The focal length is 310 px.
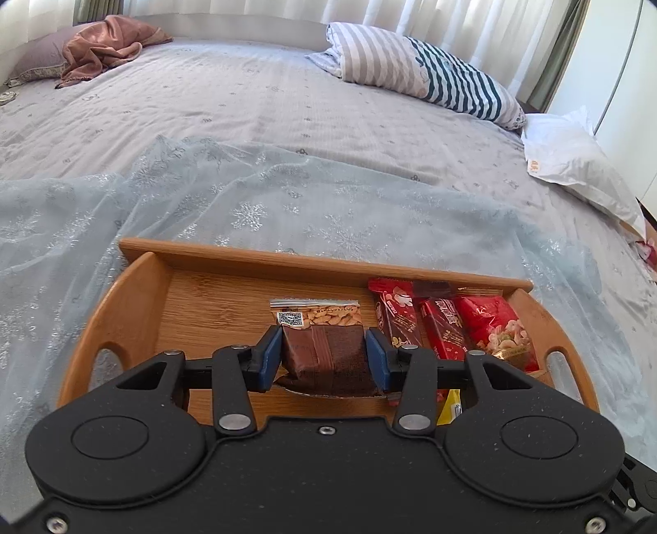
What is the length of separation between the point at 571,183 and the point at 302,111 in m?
0.767

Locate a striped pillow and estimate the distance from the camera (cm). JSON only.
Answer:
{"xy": [423, 74], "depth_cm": 88.4}

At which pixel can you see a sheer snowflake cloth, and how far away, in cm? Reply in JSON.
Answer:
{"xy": [205, 197], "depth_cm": 25.8}

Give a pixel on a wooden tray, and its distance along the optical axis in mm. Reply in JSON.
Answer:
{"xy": [136, 288], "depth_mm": 160}

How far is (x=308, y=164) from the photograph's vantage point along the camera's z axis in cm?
34.1

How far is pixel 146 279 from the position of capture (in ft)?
0.560

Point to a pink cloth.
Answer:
(107, 45)

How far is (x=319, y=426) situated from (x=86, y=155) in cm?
40.7

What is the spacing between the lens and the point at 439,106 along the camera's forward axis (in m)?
0.947

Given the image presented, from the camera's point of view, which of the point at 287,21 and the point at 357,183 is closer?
the point at 357,183

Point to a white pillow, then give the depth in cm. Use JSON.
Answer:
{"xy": [575, 164], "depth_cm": 65.0}

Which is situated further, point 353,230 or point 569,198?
point 569,198

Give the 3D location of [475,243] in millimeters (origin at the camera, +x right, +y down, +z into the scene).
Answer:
(174, -19, 335)

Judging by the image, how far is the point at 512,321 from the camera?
0.651 ft

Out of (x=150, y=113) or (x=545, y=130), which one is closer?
(x=150, y=113)

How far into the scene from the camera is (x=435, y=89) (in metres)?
0.913

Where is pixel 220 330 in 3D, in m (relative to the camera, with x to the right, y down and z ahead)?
(-0.066, 0.043, 0.178)

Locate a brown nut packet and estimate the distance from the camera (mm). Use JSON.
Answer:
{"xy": [325, 353], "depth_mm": 134}

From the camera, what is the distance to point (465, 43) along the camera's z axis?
1146 mm

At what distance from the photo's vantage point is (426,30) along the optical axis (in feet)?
3.642

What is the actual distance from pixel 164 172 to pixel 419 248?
0.254 m

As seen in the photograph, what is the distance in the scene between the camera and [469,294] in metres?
0.226

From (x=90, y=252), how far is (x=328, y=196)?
232mm
